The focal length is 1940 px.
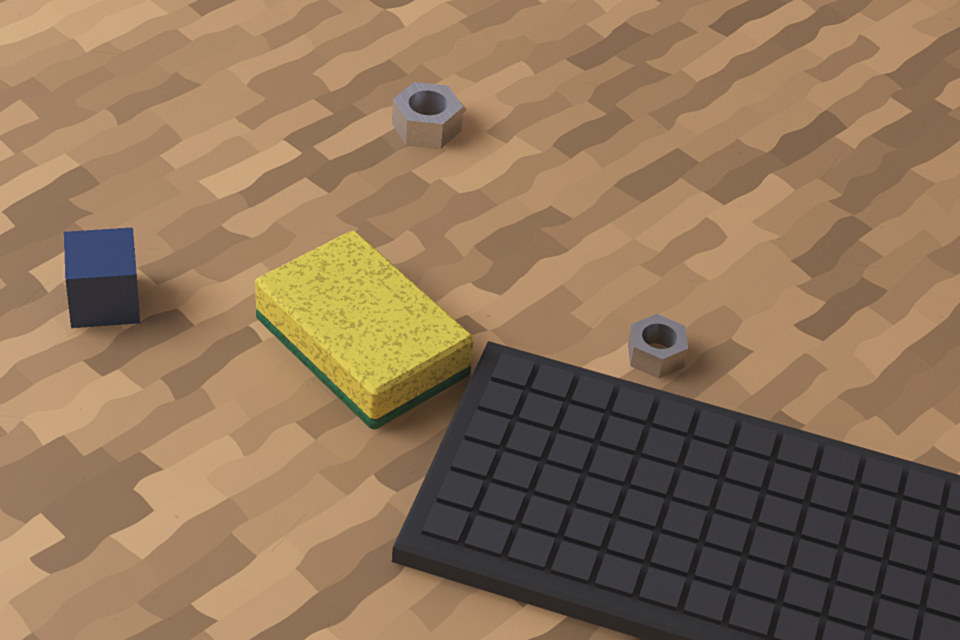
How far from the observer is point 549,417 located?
0.87 m

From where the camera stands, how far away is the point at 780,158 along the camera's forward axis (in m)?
1.03

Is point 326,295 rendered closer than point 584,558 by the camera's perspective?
No

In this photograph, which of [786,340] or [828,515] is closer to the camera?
[828,515]

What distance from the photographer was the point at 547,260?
37.94 inches

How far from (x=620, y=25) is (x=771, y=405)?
0.29m

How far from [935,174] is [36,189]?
46.7cm

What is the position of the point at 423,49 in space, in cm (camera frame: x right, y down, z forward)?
(-3.1, -15.0, 107.6)

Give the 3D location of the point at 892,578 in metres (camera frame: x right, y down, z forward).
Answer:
(0.173, 0.109, 0.817)

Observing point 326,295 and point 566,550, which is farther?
point 326,295

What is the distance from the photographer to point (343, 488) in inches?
33.56

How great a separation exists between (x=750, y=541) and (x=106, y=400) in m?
0.29

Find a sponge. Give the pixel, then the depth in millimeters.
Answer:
(364,328), 885 millimeters

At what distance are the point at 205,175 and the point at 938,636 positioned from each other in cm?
43.2

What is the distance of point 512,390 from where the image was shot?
87.7 cm

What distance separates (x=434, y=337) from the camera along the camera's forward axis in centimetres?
88.4

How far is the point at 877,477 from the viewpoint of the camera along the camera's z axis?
85.6 cm

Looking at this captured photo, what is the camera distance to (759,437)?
86.8 cm
